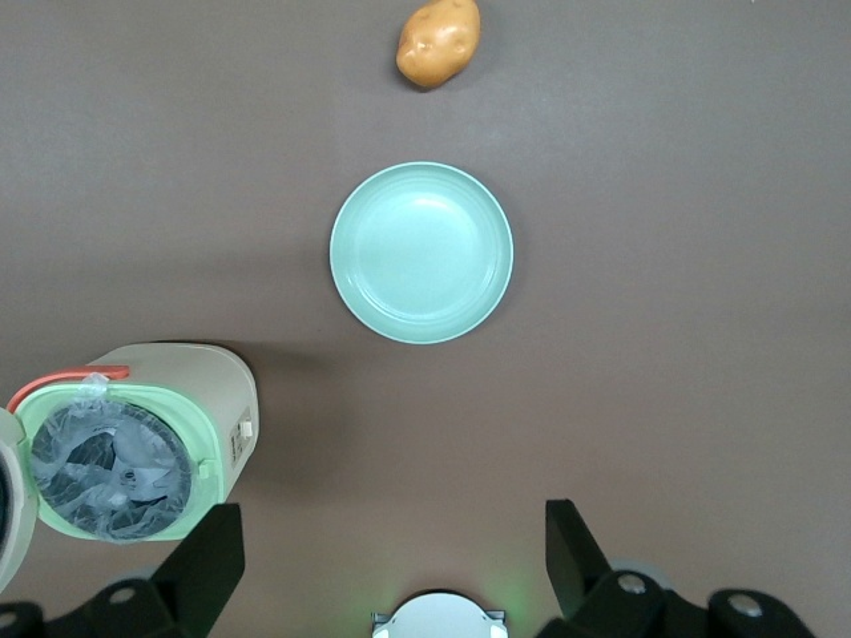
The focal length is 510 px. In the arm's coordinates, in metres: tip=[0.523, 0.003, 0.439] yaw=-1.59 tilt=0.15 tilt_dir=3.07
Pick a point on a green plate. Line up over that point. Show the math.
Green plate: at (420, 238)
Going straight down, the gripper lands at: (427, 260)
Offset right in the picture ≈ -0.006 m
Offset up in the picture ≈ 0.025 m
Picture right, in the arm's axes = (cos(yaw), sin(yaw)) = (cos(-1.59), sin(-1.59)) = (-0.019, -1.000)
Picture up, in the arm's axes = (-sin(yaw), cos(yaw)) = (1.000, -0.019)
Move = offset right * picture right + offset up * picture up = -0.006 * (-0.019, -1.000) + 0.025 * (1.000, -0.019) = (0.025, 0.006) m
Target = tip + move = (0.523, 0.003) + (0.025, 0.006) = (0.548, 0.009) m
Length of the move = sqrt(0.025^2 + 0.006^2) = 0.026 m
Lined up to begin with (within 0.02 m)? 0.026 >= 0.02, so no
